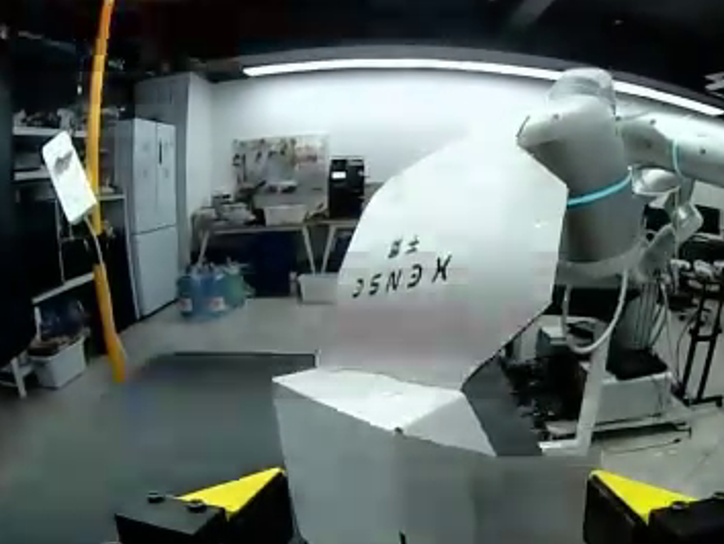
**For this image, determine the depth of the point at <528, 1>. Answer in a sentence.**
The image puts the point at <528, 1> at a depth of 327 centimeters.

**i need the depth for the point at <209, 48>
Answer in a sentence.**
The scene depth at the point at <209, 48> is 444 centimeters.

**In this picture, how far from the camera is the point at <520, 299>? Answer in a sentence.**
The distance between the lens and the point at <520, 299> is 18 centimeters.

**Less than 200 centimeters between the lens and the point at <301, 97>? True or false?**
False

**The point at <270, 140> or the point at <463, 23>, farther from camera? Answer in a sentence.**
Depth comparison of the point at <270, 140> and the point at <463, 23>: the farther is the point at <270, 140>.

